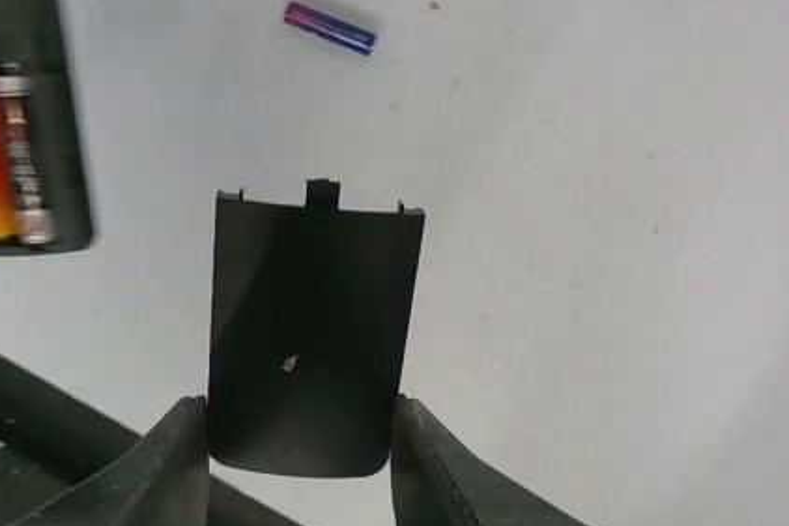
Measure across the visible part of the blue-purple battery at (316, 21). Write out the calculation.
True size: about 4.3 cm
Endpoints: (285, 8), (372, 46)
Apparent size = sqrt((372 - 285)^2 + (46 - 8)^2) = 95 px
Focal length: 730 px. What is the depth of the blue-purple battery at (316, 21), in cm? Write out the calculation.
Distance = focal length * true size / apparent size = 730 * 4.3 / 95 = 33.0 cm
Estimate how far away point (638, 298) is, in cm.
34.0
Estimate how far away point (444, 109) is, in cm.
33.6
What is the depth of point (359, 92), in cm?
33.9
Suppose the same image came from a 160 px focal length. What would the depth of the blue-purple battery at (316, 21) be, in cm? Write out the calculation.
Distance = focal length * true size / apparent size = 160 * 4.3 / 95 = 7.2 cm
